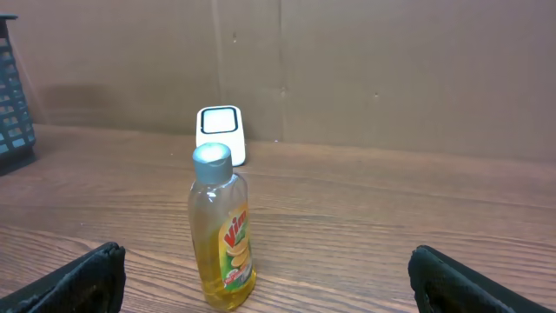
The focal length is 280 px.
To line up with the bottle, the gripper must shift left.
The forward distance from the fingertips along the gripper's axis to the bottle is 12 cm.
